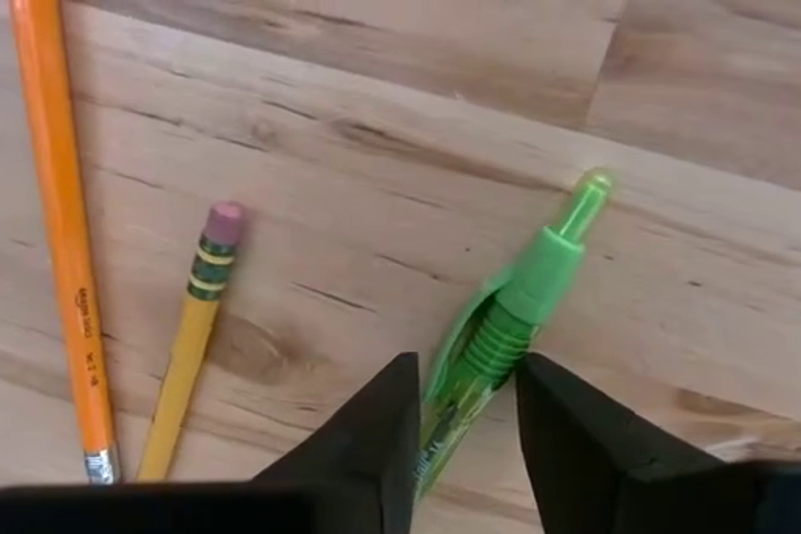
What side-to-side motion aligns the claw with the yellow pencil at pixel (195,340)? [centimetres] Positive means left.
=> 5.2
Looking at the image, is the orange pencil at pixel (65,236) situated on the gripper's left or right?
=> left
